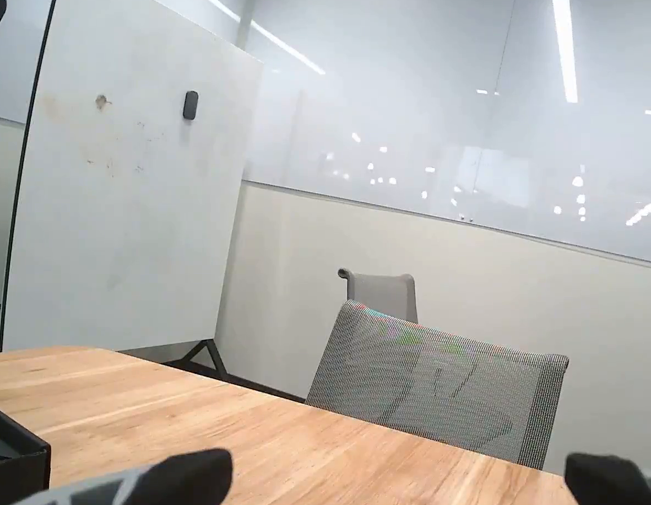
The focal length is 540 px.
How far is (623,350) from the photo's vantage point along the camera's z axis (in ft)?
7.211

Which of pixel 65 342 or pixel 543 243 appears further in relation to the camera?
pixel 543 243

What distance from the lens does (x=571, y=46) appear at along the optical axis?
2400 millimetres

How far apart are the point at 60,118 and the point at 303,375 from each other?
5.522 feet

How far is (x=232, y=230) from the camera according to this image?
2.931 metres

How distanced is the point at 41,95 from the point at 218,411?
61.62 inches

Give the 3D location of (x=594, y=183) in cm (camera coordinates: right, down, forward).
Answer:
(121.0, -33.6, 231.4)

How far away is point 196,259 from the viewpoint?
2733 millimetres

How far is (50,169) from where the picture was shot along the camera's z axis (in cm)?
197.5

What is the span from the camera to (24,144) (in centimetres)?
188.2

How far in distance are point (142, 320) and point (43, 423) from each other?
1.905m

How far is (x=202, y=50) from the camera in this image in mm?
2496

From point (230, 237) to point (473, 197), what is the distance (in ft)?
4.218

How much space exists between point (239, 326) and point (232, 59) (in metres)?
1.407

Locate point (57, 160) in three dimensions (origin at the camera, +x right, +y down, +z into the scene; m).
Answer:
(-0.972, -0.339, 1.990)

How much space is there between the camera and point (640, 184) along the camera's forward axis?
87.64 inches

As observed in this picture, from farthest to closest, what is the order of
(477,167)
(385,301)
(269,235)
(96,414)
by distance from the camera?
(269,235) → (477,167) → (385,301) → (96,414)

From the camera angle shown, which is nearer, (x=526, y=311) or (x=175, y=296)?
(x=526, y=311)

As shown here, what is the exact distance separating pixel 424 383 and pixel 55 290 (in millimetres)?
1658

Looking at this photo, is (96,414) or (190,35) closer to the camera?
(96,414)

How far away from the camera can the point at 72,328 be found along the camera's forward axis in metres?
2.164

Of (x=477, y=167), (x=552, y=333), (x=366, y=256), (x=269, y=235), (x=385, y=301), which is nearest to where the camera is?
(x=385, y=301)

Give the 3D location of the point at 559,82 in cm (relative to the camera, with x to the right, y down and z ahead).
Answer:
(107.4, -81.6, 241.4)
